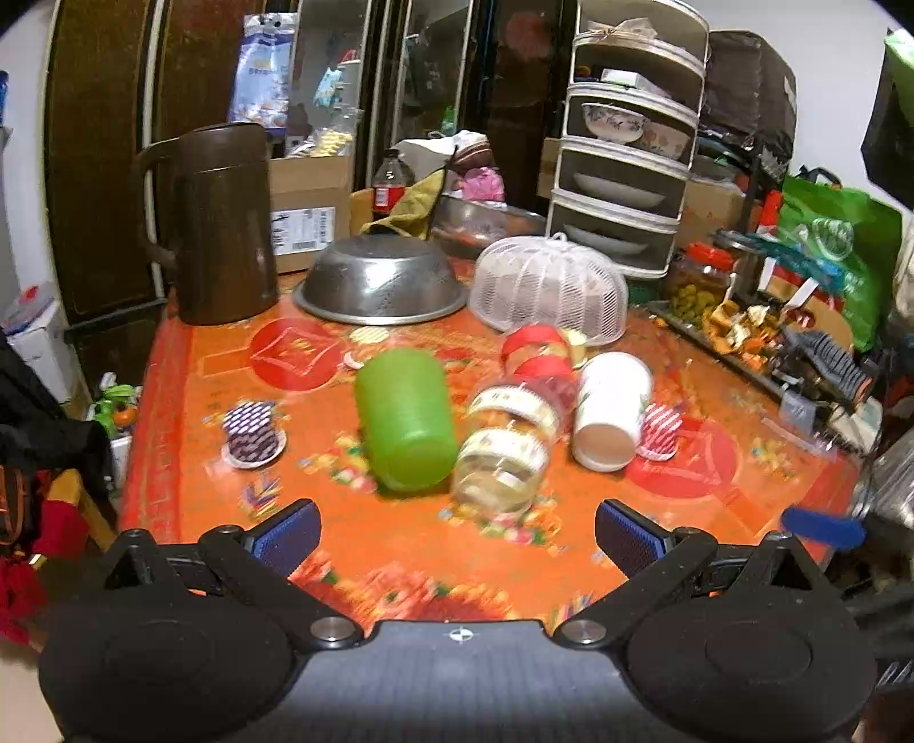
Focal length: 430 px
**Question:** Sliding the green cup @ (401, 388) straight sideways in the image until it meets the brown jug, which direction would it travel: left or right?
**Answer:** Left.

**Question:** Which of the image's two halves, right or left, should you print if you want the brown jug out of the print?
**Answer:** Right.

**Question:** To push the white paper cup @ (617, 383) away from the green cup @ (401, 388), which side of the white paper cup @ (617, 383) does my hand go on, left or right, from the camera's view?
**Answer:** Left.

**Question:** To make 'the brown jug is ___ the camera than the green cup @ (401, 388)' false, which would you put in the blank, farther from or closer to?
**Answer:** Closer to.

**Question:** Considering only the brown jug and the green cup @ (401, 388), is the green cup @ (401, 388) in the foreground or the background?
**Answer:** The foreground.

